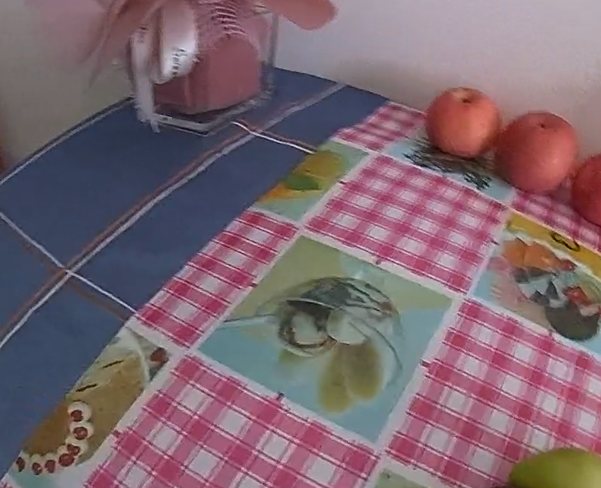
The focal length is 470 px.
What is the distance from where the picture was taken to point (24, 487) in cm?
18.8

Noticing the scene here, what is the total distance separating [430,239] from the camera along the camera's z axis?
318mm

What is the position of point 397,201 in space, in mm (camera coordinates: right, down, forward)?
(72, -34, 350)

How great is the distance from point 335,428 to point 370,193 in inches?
7.68

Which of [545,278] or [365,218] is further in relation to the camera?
[365,218]

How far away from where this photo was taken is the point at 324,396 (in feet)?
0.754

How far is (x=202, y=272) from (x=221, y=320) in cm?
4.3

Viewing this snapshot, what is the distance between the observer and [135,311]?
27.5 centimetres

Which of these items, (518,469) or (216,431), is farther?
(216,431)

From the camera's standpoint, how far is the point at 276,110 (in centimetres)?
47.5

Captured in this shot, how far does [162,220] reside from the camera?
341 millimetres

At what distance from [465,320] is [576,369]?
76 mm

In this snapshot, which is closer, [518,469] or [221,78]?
[518,469]

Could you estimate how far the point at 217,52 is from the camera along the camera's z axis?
402 mm

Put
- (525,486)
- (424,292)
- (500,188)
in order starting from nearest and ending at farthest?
(525,486), (424,292), (500,188)

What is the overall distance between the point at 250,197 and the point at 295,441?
7.86 inches

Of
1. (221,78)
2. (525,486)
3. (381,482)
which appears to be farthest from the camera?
(221,78)

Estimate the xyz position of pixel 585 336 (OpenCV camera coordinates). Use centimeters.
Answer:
(18.2, 5.2, 25.5)

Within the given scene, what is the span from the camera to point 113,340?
0.258 meters

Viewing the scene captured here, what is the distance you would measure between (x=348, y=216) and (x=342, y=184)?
4.0 centimetres

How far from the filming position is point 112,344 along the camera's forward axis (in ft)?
0.839

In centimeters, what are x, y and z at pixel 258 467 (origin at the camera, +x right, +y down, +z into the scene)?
(-2.2, 10.3, 20.1)

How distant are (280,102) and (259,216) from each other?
20.3cm
